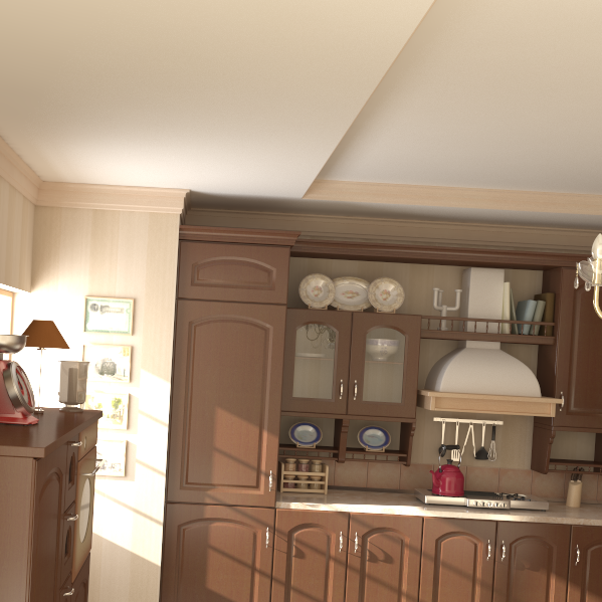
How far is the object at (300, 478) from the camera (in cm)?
530.1
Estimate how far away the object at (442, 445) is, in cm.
543.4
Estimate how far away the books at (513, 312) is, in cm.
533.8
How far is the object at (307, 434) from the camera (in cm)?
533.7
